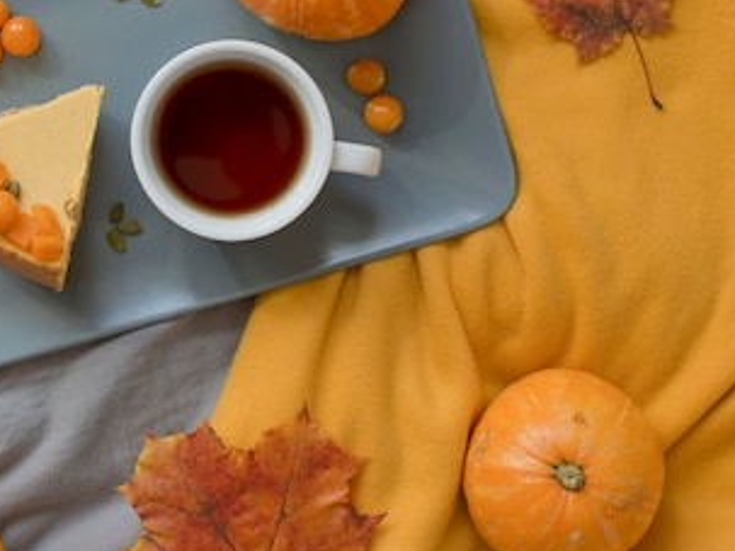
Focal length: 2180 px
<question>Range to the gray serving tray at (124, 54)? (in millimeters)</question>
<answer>1005 millimeters.</answer>
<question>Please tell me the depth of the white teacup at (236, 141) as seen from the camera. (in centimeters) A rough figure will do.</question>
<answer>99 centimeters.</answer>
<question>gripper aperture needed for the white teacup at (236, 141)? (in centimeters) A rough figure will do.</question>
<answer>11 centimeters.</answer>
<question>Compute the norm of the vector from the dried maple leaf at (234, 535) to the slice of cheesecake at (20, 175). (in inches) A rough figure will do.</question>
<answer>7 inches.</answer>
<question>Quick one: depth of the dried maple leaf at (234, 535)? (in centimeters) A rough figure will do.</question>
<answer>98 centimeters.</answer>
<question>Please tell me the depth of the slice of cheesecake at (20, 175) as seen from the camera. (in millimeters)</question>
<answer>975 millimeters.</answer>
